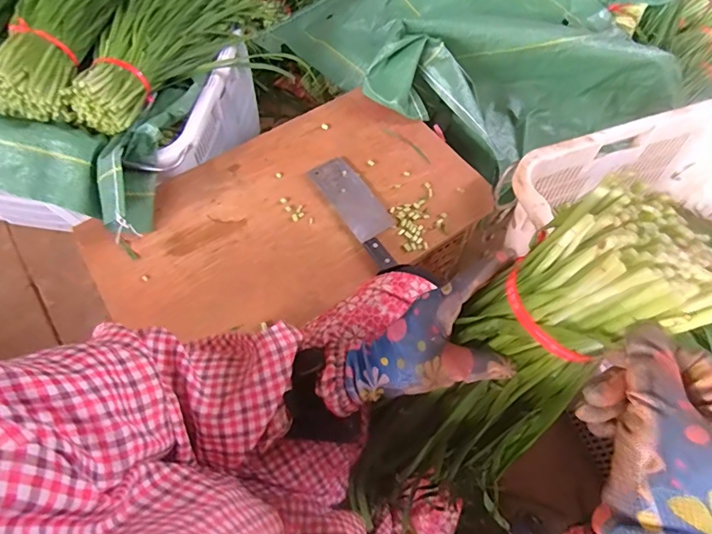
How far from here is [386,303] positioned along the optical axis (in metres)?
0.49

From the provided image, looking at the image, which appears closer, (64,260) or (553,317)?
(553,317)

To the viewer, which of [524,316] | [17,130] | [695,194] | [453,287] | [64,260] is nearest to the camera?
[524,316]

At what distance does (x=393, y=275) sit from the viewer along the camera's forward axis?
0.51m

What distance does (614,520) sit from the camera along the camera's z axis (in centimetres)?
23.7

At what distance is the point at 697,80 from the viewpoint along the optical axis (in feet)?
3.91

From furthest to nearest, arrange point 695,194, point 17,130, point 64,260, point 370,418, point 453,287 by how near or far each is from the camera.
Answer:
point 64,260, point 695,194, point 17,130, point 370,418, point 453,287

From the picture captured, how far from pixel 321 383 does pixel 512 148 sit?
0.80m

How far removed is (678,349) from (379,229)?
490mm

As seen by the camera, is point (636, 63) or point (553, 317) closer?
point (553, 317)

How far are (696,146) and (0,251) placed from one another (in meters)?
1.48

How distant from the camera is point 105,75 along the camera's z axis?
2.186 ft

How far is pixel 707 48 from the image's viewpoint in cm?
119.6

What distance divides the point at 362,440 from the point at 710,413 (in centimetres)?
32.4

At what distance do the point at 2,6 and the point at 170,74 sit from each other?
277 mm

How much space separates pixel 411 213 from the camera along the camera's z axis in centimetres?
73.5

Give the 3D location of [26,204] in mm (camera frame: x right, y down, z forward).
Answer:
(-684, -131, 952)

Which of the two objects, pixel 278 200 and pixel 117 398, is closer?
pixel 117 398

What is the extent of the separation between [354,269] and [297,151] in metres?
0.26

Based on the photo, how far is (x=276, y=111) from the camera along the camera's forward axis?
1.22m

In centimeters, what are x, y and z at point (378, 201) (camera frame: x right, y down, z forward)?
(3.8, -10.9, 74.3)

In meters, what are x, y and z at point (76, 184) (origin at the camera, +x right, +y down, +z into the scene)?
(-0.414, -0.123, 0.675)

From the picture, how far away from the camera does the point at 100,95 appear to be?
0.66 metres
